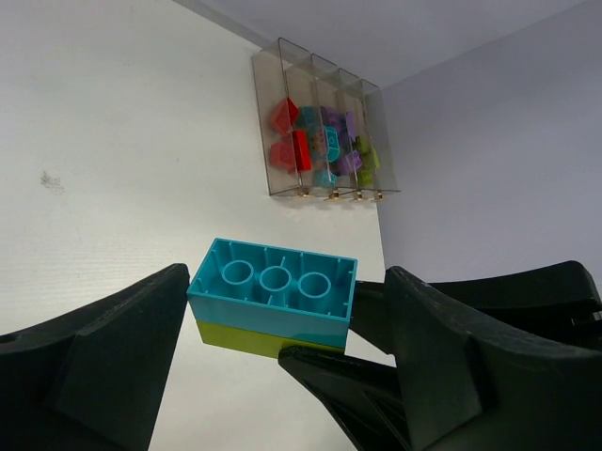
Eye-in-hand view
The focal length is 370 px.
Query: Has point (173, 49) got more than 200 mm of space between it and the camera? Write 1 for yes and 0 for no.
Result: 1
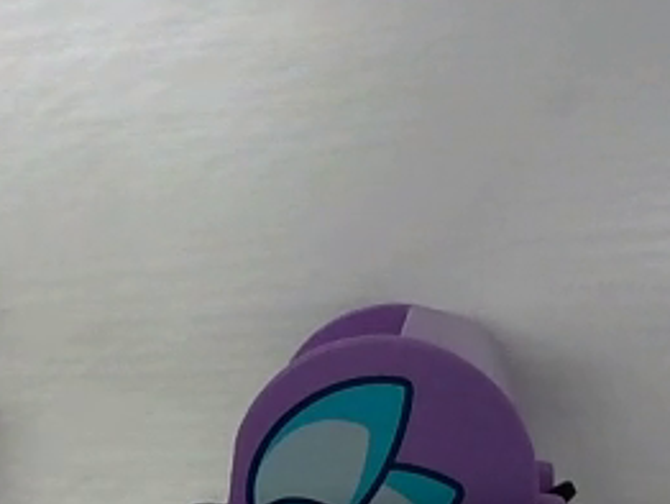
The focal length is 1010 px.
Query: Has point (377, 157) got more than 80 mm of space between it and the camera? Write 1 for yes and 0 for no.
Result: 1
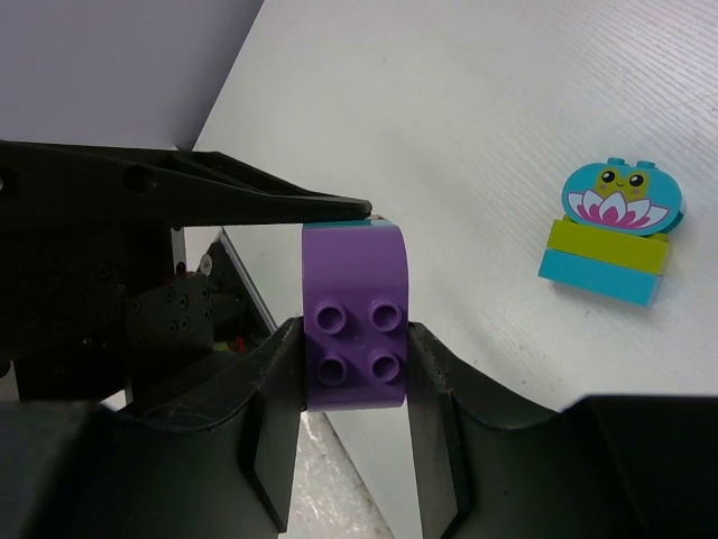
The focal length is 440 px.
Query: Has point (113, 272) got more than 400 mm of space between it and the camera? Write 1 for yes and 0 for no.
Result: 0
